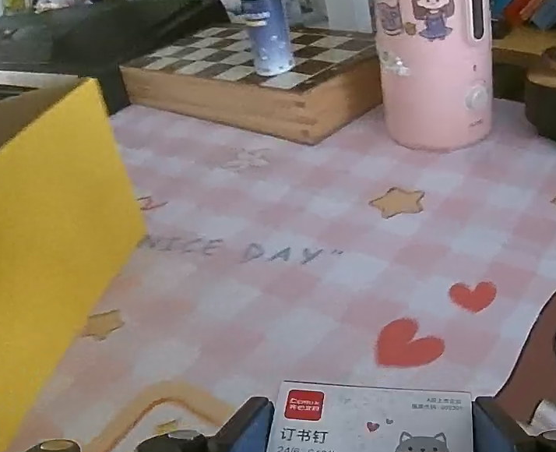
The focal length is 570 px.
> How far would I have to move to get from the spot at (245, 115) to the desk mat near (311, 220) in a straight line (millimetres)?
approx. 158 millimeters
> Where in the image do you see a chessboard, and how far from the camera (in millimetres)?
(250, 81), 480 millimeters
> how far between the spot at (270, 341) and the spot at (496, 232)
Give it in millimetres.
approx. 147 millimeters
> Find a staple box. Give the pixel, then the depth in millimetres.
(374, 450), 121 millimeters
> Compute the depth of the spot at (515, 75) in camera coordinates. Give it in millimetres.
approx. 467 millimeters
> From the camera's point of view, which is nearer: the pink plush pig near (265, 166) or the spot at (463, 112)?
not in view
